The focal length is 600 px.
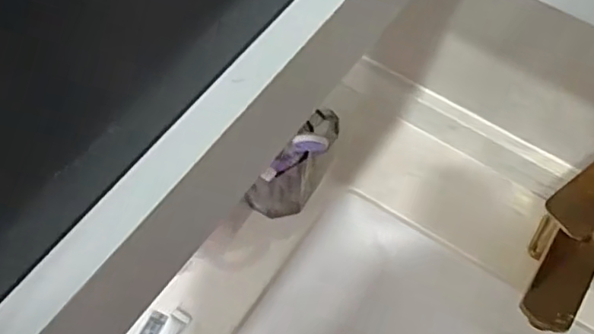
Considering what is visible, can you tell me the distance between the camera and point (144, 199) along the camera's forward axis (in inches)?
7.73

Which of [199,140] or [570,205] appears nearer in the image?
[199,140]

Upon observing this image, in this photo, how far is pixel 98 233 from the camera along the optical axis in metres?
0.19

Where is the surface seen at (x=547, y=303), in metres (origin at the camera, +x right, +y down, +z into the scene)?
(0.194, 0.106, 0.447)

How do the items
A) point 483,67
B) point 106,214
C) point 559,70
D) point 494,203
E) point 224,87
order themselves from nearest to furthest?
point 106,214, point 224,87, point 559,70, point 483,67, point 494,203

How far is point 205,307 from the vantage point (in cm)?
58.1

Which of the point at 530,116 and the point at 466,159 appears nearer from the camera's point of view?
the point at 530,116

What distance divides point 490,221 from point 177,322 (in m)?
0.33

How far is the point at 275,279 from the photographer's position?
0.61 m

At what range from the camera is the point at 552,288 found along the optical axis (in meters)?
0.45

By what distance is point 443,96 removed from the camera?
2.011 feet

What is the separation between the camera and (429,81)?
0.61 m

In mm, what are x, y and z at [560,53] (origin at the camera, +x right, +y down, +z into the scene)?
(216, -93, 473)

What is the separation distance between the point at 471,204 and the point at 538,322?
0.19m

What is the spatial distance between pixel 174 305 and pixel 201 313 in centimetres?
2.7

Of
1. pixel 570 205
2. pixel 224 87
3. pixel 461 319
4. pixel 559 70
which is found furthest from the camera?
pixel 461 319

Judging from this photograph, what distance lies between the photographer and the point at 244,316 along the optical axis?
58.6 cm

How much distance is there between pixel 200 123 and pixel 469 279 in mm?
564

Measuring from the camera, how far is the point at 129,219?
193 mm

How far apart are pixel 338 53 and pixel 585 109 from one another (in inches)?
13.39

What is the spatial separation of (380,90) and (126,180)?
454 mm

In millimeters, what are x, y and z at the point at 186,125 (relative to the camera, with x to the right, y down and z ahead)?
(-37, -14, 208)

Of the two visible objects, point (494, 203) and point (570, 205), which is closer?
point (570, 205)
